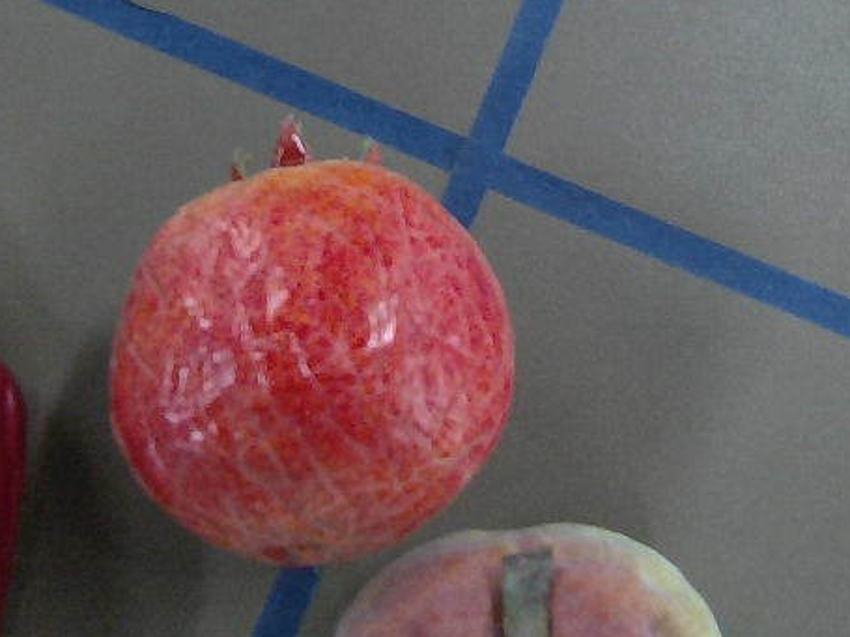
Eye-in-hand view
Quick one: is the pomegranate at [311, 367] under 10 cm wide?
Yes

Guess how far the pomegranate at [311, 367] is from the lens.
Around 5.5 in

